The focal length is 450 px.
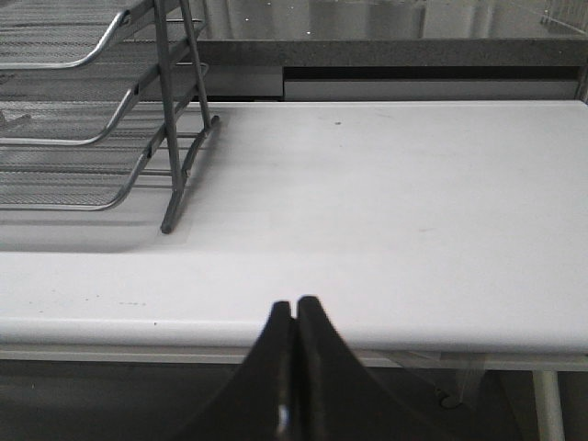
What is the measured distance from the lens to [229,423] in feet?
0.211

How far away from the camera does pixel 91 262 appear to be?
399 millimetres

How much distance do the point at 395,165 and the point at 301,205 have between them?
0.143m

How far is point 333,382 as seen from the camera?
0.246 feet

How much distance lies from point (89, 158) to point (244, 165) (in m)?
0.184

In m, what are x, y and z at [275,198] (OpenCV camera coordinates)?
(-0.017, -0.012, 0.485)

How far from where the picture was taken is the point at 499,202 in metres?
0.470

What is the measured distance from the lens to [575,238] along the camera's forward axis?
0.417m

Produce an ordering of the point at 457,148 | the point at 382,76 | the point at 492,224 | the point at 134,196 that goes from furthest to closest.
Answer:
the point at 382,76 → the point at 457,148 → the point at 134,196 → the point at 492,224

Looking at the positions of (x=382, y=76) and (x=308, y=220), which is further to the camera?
(x=382, y=76)

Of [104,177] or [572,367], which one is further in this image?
[104,177]

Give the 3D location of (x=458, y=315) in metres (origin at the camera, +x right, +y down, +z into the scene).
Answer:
(0.125, 0.079, 0.339)

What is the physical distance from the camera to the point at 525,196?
48.2cm

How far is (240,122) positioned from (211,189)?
19.3cm

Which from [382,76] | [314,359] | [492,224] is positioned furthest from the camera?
[382,76]

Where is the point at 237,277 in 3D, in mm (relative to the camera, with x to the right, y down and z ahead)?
(-45, 57, 379)

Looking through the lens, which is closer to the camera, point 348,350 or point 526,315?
point 348,350

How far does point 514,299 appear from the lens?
0.353 m

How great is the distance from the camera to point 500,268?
15.07 inches

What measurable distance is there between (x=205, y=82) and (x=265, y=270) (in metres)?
0.445

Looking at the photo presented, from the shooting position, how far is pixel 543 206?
0.464 metres

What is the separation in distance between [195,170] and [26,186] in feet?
0.592

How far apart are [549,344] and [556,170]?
0.276 metres
